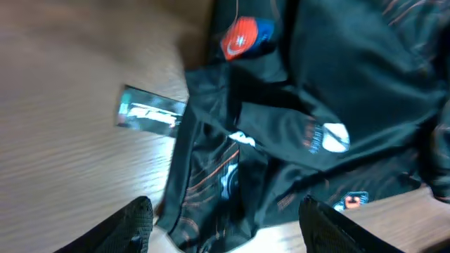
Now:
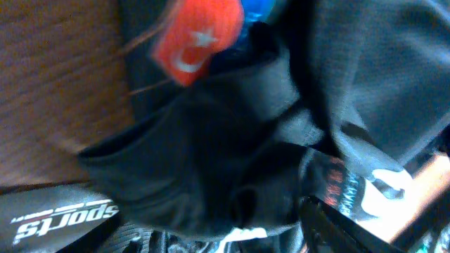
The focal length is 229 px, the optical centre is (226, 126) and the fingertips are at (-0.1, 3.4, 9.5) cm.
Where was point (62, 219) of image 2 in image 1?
[149, 113]
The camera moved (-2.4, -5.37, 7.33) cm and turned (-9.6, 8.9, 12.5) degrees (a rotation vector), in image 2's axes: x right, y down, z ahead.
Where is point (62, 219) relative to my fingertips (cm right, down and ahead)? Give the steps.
Match in image 1: (149, 113)
Lens distortion: small
Corrected for the turn = (149, 113) rotated by (9.6, -8.9, -12.5) degrees = (100, 95)
Disparity in y = 95 - 219 = -124 px
Pixels from centre = 95 - 126 = -31 px
Depth = (focal length * move down - pixels from centre * move ahead) / disparity = (229 * (-5.37) - (-31) * 7.33) / (-124) = (-1229.73 - (-227.23)) / (-124) = -1002.5 / (-124) = 8.1 cm
Right of the camera = (x - centre x) * depth / focal length = (62 - 226) * 8.1 / 229 = -5.8 cm
Down from the camera = (y - centre y) * depth / focal length = (219 - 126) * 8.1 / 229 = 3.3 cm
From the fingertips = (right, down, depth) - fingertips = (-5.8, 3.3, 8.1) - (-0.1, 3.4, 9.5) = (-5.7, -0.1, -1.4) cm
Would the fingertips close on that exact spot? no
